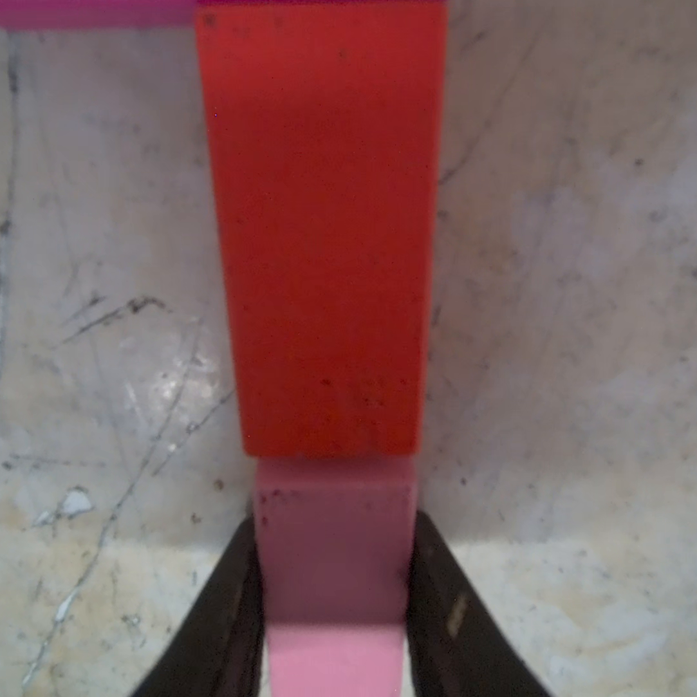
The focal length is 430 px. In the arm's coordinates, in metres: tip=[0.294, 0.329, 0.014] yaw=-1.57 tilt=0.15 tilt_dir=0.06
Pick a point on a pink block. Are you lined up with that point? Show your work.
Pink block: pixel (335, 510)
Where the gripper would land: (328, 553)
Error right in the picture ≈ 0.001 m
Error up in the picture ≈ 0.020 m
Picture right, in the arm's axes = (cos(yaw), sin(yaw)) = (cos(-1.57), sin(-1.57)) = (0.001, -1.000)
Picture up, in the arm's axes = (-sin(yaw), cos(yaw)) = (1.000, 0.001)
Move = error right * picture right + error up * picture up = 0.001 * (0.001, -1.000) + 0.020 * (1.000, 0.001) = (0.020, -0.001) m
Target = tip + move = (0.294, 0.329) + (0.020, -0.001) = (0.314, 0.328) m
Length of the move = sqrt(0.020^2 + (-0.001)^2) = 0.02002 m
Lined up (within 0.02 m)? 0.02002 >= 0.02, so no
